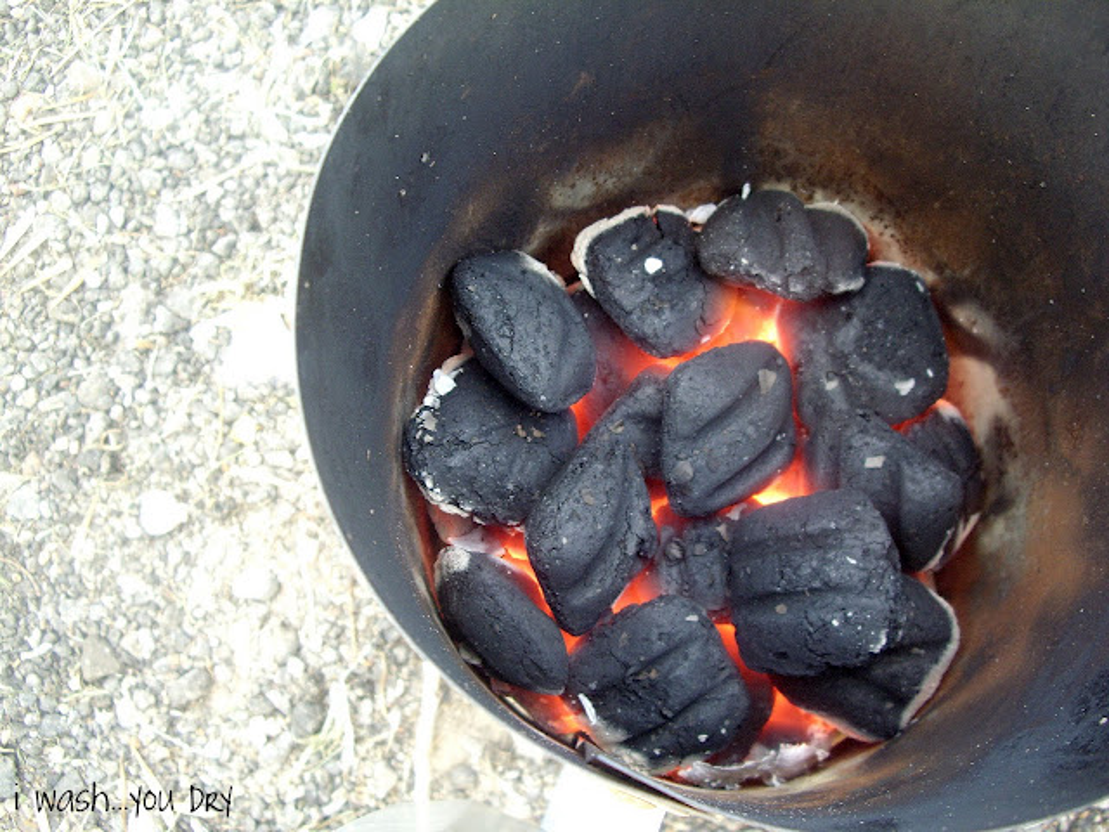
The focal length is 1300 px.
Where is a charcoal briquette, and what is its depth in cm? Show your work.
Location: (591, 533)
Edge pixels: (567, 631), (612, 441)
Size in pixels = sqrt((612 - 567)**2 + (631 - 441)**2) = 195 px
Physical size ~ 5.4 cm
Depth = focal length * physical size / size in pixels = 1300 * 5.4 / 195 = 36.0 cm
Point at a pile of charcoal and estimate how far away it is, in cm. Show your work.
Location: (700, 481)
Edge pixels: (472, 257), (924, 699)
Size in pixels = sqrt((924 - 472)**2 + (699 - 257)**2) = 632 px
Physical size ~ 18.1 cm
Depth = focal length * physical size / size in pixels = 1300 * 18.1 / 632 = 37.2 cm
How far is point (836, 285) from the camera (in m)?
0.39
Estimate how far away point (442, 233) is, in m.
0.36
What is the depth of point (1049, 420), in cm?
37.4
